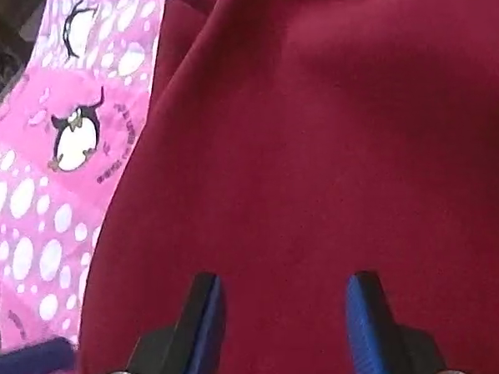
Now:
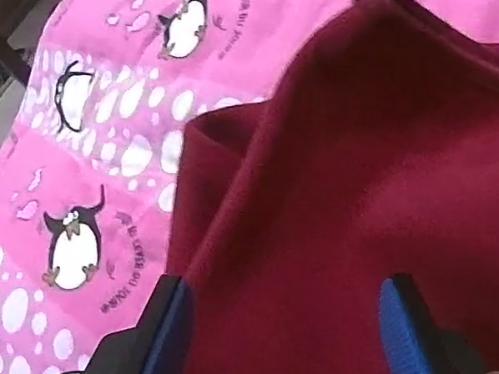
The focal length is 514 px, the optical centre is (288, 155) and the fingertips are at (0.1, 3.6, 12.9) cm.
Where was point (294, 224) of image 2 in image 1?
[245, 57]
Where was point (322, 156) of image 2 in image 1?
[269, 5]
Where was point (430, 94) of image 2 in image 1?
out of view
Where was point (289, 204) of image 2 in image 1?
[241, 43]
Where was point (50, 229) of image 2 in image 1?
[56, 127]
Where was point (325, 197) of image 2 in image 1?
[271, 35]
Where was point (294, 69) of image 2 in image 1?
out of view
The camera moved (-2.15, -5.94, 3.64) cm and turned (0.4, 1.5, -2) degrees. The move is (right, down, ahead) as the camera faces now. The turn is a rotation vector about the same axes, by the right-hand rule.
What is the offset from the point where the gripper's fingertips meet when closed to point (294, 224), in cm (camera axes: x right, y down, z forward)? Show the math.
Match in image 1: (245, 57)
Lens distortion: small
Corrected for the turn = (245, 57) rotated by (-0.4, -1.5, 2) degrees = (235, 59)
Parallax in y = 59 - 224 = -165 px
Pixels from centre = 59 - 155 = -96 px
Depth = (focal length * move down - pixels from centre * move ahead) / parallax = (514 * (-5.94) - (-96) * 3.64) / (-165) = (-3053.16 - (-349.44)) / (-165) = -2703.72 / (-165) = 16.4 cm
Right of the camera = (x - centre x) * depth / focal length = (294 - 288) * 16.4 / 514 = 0.2 cm
Down from the camera = (y - centre y) * depth / focal length = (224 - 155) * 16.4 / 514 = 2.2 cm
From the fingertips = (right, down, depth) - fingertips = (0.2, 2.2, 16.4) - (0.1, 3.6, 12.9) = (0.1, -1.4, 3.5) cm
If I closed now, would that point be between the fingertips? no
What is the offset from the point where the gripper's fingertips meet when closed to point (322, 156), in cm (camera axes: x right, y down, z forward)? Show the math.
Match in image 1: (269, 5)
Lens distortion: small
Corrected for the turn = (269, 5) rotated by (-0.4, -1.5, 2) degrees = (261, 8)
Parallax in y = 8 - 156 = -148 px
Pixels from centre = 8 - 155 = -147 px
Depth = (focal length * move down - pixels from centre * move ahead) / parallax = (514 * (-5.94) - (-147) * 3.64) / (-148) = (-3053.16 - (-535.08)) / (-148) = -2518.08 / (-148) = 17.0 cm
Right of the camera = (x - centre x) * depth / focal length = (322 - 288) * 17.0 / 514 = 1.1 cm
Down from the camera = (y - centre y) * depth / focal length = (156 - 155) * 17.0 / 514 = 0.0 cm
From the fingertips = (right, down, depth) - fingertips = (1.1, 0.0, 17.0) - (0.1, 3.6, 12.9) = (1.0, -3.6, 4.1) cm
If I closed now, would that point be between the fingertips? no
